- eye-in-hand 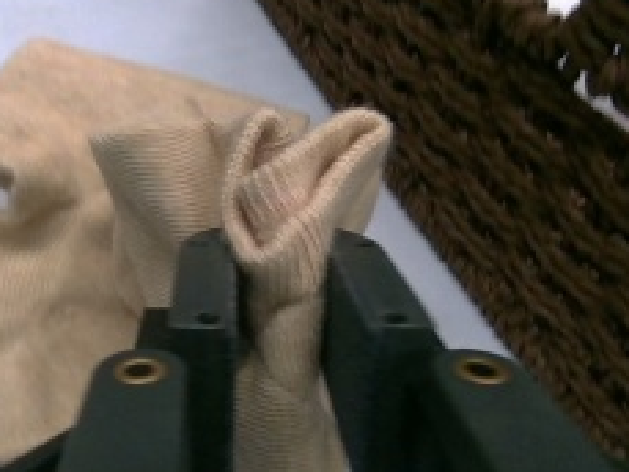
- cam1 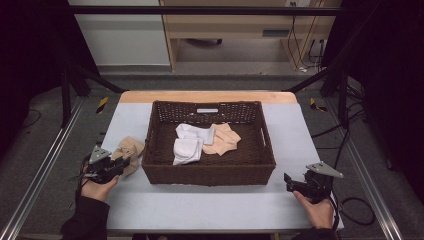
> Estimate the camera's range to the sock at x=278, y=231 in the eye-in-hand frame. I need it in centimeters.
9.4
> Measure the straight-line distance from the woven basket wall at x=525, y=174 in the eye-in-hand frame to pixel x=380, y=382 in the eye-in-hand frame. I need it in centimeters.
9.1
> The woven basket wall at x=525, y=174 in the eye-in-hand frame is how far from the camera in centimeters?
15.2
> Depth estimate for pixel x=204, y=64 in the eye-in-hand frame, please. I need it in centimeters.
22.4
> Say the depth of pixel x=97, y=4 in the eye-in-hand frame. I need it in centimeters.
23.6
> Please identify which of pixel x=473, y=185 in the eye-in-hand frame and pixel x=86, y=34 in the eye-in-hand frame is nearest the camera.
pixel x=473, y=185 in the eye-in-hand frame
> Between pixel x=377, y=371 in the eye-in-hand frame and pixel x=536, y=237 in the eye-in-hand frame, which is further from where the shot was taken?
pixel x=536, y=237 in the eye-in-hand frame
